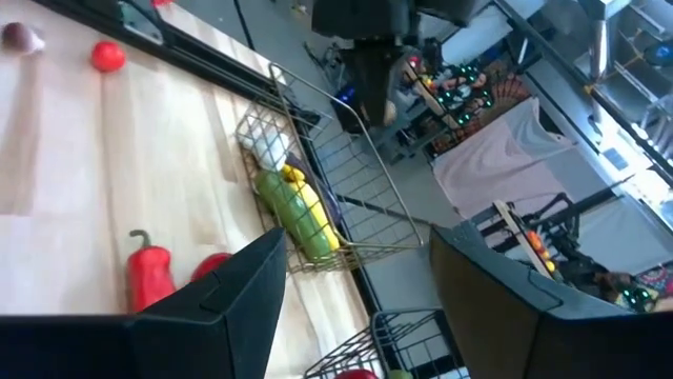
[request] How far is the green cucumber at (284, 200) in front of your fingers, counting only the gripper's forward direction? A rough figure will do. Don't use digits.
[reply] three hundred thirty-three millimetres
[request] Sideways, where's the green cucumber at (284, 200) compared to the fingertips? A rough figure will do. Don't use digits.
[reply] left by seventy-eight millimetres
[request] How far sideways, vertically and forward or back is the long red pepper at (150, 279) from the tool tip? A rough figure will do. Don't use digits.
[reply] left by one hundred fifty-eight millimetres / down by one hundred ten millimetres / forward by one hundred thirty-four millimetres
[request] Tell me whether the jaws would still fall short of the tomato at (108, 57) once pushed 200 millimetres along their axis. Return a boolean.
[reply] true
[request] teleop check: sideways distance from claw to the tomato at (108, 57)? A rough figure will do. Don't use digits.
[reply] left by two hundred sixty-seven millimetres
